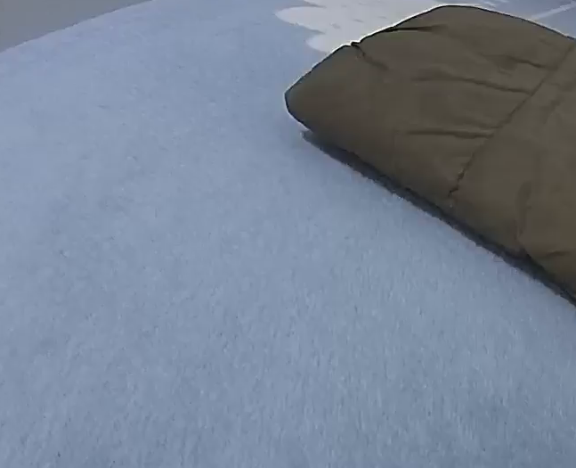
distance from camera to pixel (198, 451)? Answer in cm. That's 10.6 centimetres.
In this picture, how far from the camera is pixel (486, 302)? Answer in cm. Roughly 13.0 centimetres.
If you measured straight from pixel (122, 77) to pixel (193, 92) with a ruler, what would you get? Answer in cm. Roughly 5.3 centimetres.
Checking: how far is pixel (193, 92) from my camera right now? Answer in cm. Somewhere near 23.8 centimetres.
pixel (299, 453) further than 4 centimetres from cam yes
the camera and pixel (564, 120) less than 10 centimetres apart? no
